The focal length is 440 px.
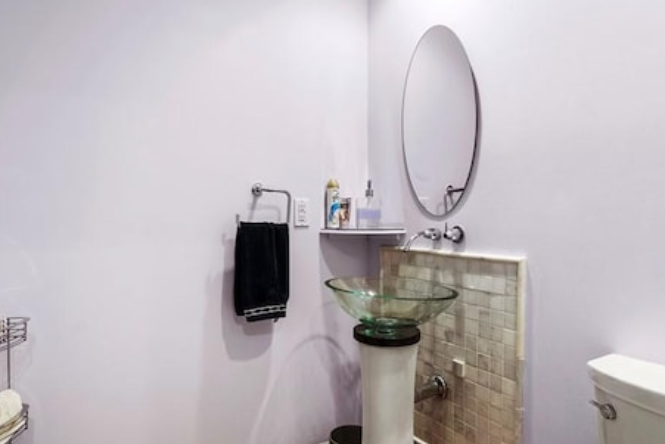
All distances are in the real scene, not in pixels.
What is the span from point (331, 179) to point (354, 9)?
0.82 m

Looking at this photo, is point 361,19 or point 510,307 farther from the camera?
point 361,19

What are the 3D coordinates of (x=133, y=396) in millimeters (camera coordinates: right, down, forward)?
(-716, 628, 1539)

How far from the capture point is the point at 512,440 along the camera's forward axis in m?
1.40

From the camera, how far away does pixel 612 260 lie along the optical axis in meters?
1.20

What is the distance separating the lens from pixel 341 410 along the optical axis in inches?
80.6

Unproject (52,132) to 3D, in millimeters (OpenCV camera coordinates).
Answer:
(-895, -283, 1435)

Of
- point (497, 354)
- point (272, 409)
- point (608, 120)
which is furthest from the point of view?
point (272, 409)

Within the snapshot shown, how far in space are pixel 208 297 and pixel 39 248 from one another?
58 cm

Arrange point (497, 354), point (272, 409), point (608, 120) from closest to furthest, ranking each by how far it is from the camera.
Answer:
1. point (608, 120)
2. point (497, 354)
3. point (272, 409)

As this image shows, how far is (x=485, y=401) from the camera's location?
1514 mm

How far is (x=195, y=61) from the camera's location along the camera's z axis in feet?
5.57

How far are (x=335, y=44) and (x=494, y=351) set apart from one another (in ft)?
4.88

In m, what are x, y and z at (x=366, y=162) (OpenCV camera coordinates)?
(0.17, -0.28, 2.14)

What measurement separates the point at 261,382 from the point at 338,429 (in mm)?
433

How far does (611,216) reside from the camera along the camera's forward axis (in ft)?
3.97

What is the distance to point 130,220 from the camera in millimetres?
1551

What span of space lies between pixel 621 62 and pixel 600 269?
57 cm

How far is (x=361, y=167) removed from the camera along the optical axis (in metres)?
2.13

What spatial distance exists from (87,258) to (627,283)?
166cm

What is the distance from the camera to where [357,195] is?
6.90 feet

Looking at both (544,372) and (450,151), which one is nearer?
(544,372)

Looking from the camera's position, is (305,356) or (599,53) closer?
(599,53)
